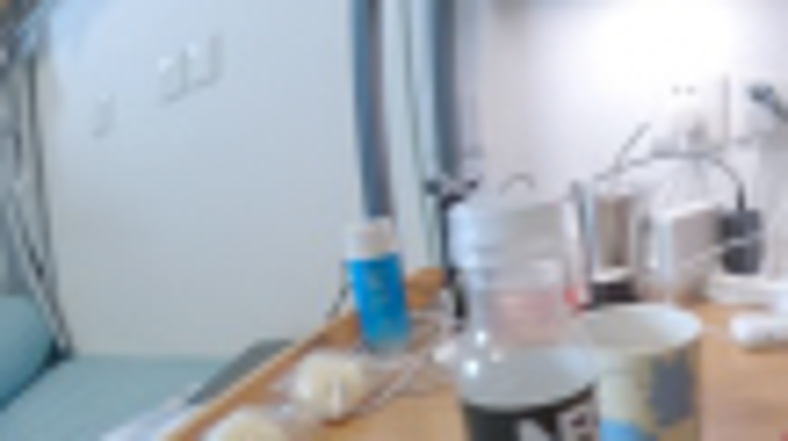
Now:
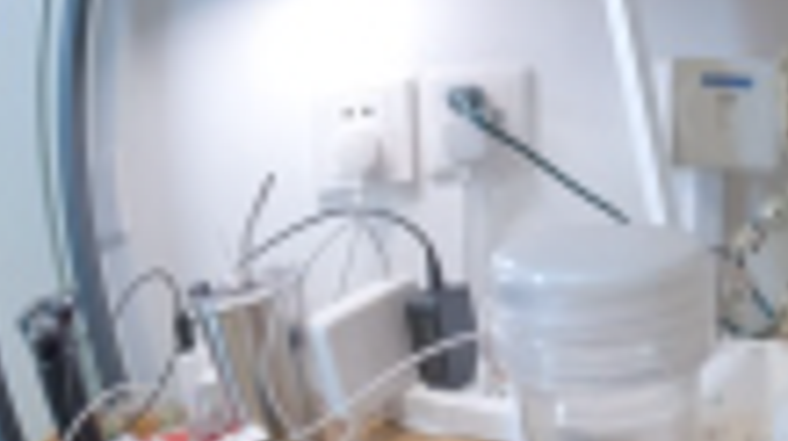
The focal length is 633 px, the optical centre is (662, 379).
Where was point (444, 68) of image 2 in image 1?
[747, 70]
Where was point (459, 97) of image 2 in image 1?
[756, 90]
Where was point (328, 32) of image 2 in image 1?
[664, 34]
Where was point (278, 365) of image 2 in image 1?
[629, 240]
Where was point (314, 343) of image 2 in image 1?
[660, 229]
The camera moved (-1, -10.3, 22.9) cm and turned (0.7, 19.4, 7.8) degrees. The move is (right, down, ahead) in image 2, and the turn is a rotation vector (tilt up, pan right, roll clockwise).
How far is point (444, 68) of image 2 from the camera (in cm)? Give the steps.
Same point in image 1: (747, 70)
Lens distortion: too large to triangulate
Depth by eye ≈ 41.3 cm
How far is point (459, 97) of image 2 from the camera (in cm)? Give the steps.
Same point in image 1: (756, 90)
Lens distortion: too large to triangulate
Depth by eye ≈ 41.5 cm
